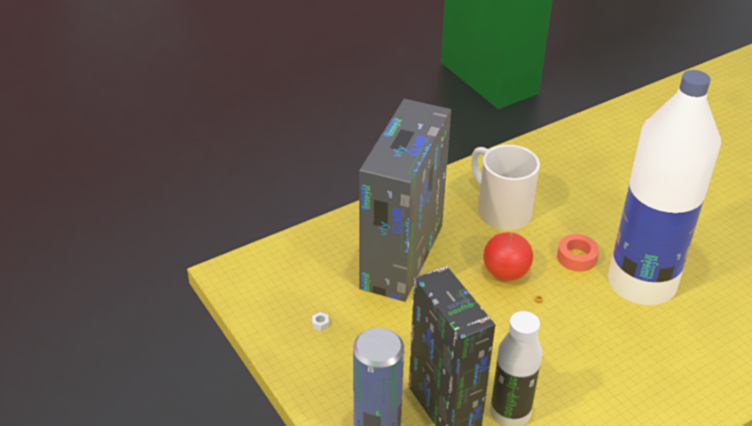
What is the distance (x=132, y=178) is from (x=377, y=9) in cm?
104.6

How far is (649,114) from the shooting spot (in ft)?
5.115

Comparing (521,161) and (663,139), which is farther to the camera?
(521,161)

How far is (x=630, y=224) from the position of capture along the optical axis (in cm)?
119.5

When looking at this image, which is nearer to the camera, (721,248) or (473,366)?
(473,366)

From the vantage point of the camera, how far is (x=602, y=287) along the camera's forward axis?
127.5cm

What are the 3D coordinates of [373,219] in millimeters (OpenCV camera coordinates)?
(-3, 8, 1179)

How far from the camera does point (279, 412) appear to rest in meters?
1.147

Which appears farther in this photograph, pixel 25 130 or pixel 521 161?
pixel 25 130

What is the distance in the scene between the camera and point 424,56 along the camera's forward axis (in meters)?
2.930

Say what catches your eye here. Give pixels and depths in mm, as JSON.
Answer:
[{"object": "can", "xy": [378, 378], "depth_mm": 1016}, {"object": "box", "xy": [449, 350], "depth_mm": 1007}]

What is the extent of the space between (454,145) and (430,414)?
155.5 centimetres

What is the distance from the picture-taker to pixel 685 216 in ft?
3.797

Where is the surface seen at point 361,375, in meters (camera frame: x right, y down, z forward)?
(-0.015, 0.167, 1.023)

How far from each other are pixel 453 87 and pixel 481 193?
1496 millimetres

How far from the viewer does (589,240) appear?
4.308 feet

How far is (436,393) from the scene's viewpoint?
1.075 metres

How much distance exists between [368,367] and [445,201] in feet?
1.443
